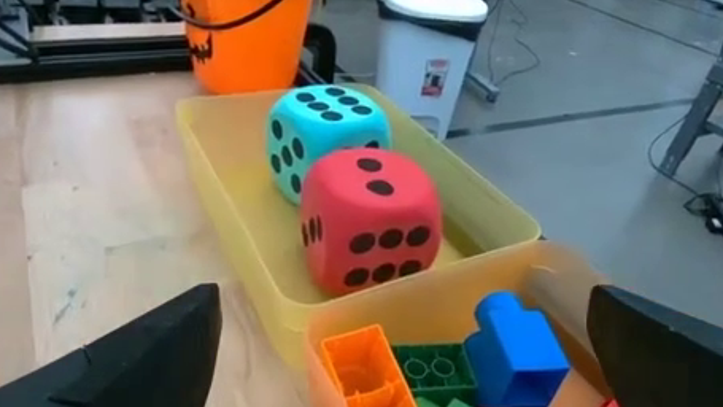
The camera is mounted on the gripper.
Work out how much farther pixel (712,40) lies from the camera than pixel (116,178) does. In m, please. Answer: 4.27 m.
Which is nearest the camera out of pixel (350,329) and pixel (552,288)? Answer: Pixel (350,329).
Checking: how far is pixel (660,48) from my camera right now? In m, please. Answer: 4.26 m.
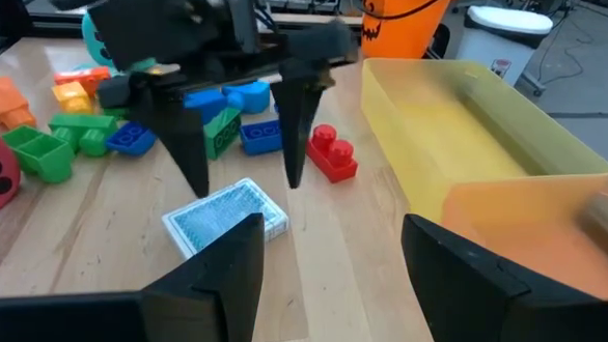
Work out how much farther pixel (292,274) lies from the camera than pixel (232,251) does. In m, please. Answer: 0.21 m.
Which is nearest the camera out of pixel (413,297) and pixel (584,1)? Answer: Pixel (413,297).
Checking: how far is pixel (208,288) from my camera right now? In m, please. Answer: 0.06 m.
